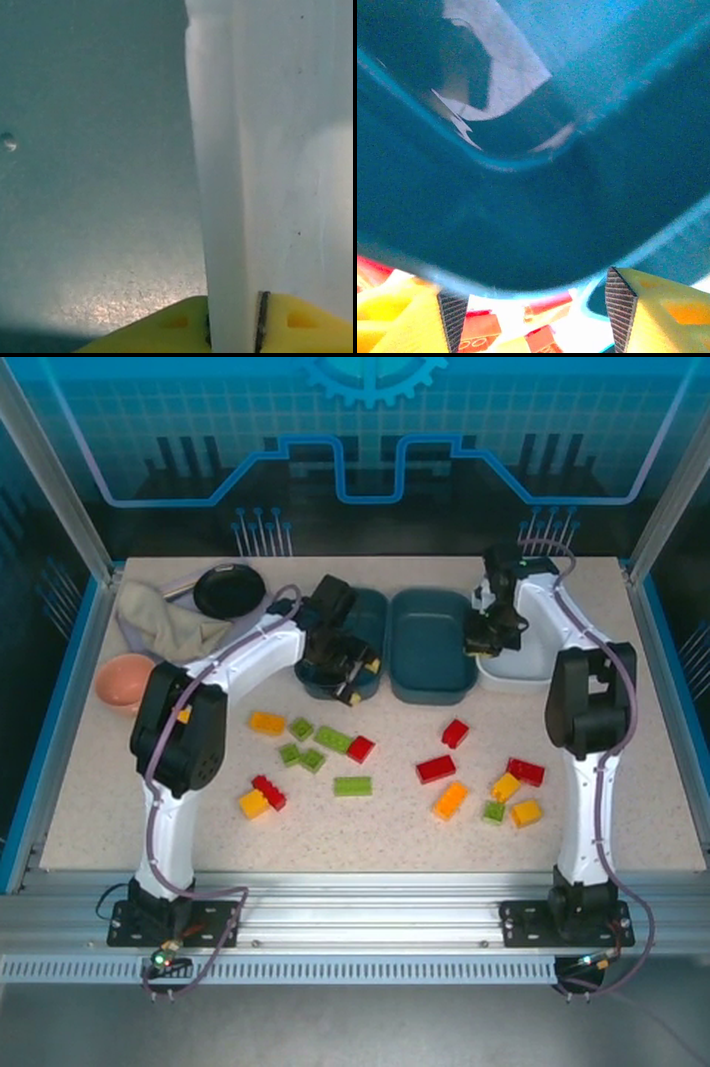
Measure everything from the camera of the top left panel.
### Find the real distance, not the image one, between the point at (4, 12) and the point at (317, 7). Use centimeters.
About 8.7 cm.

### Checking: how far is the point at (317, 7) from my camera right now in centimeters?
About 11.0 cm.

### Range to the point at (30, 174) in centimeters?
About 15.8 cm.

### Need depth of the point at (4, 12) from the camera. Use centimeters.
About 14.0 cm.

### Report the depth value at the point at (318, 161). Use centimeters.
About 12.4 cm.

### How far back from the lens is the point at (234, 270) in centimeters?
About 6.7 cm.

